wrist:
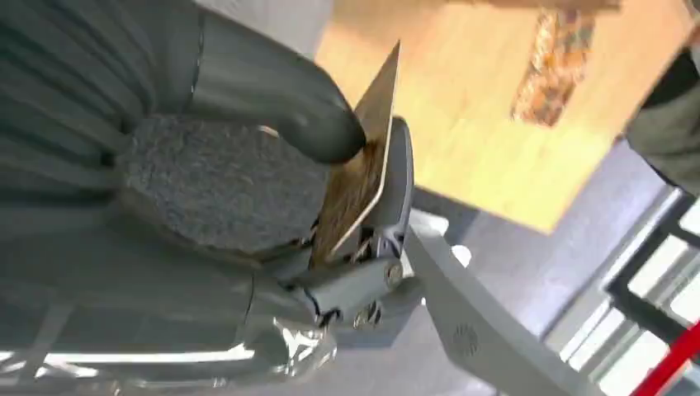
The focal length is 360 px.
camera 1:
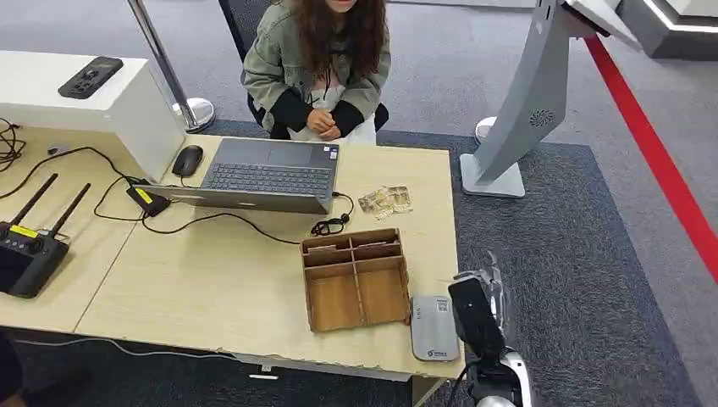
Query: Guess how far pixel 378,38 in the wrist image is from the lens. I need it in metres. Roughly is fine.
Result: 0.26 m
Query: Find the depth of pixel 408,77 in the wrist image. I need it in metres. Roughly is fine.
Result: 0.29 m
